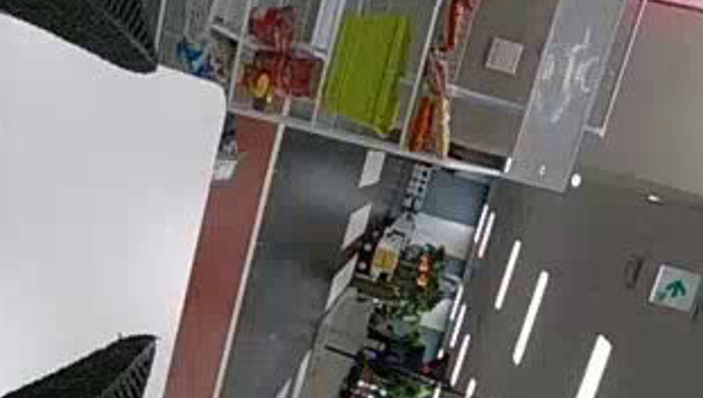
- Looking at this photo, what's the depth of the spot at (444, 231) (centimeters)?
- 1269.3 cm
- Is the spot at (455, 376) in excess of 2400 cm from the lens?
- no
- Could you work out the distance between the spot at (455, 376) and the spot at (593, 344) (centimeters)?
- 640.7 cm
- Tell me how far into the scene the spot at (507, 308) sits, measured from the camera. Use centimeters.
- 787.4 cm
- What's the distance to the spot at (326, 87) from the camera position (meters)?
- 1.513 m
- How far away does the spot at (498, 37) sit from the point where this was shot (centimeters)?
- 200.4 cm
